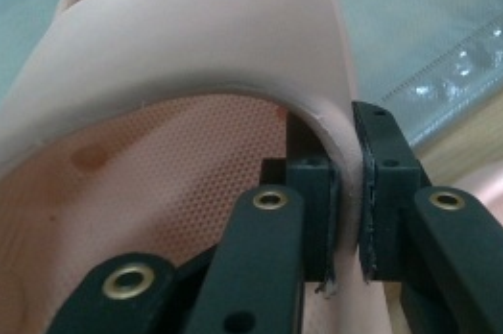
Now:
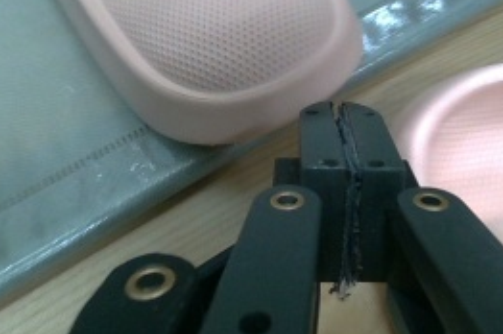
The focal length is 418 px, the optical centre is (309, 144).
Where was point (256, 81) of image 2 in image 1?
hidden
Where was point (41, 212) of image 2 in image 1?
hidden
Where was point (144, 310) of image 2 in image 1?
on the gripper
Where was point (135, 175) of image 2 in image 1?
hidden
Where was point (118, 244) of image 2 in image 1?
out of view
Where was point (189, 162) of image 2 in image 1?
hidden
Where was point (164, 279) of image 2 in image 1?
on the gripper
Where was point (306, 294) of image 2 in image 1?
on the gripper
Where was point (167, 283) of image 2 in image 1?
on the gripper
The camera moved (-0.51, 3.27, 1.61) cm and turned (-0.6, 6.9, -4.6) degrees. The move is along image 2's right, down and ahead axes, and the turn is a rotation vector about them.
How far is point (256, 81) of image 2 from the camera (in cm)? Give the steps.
Match in image 1: hidden, so can't triangulate
Depth by eye: about 12.6 cm
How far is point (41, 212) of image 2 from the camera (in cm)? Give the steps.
Match in image 1: hidden, so can't triangulate
Depth by eye: about 13.7 cm
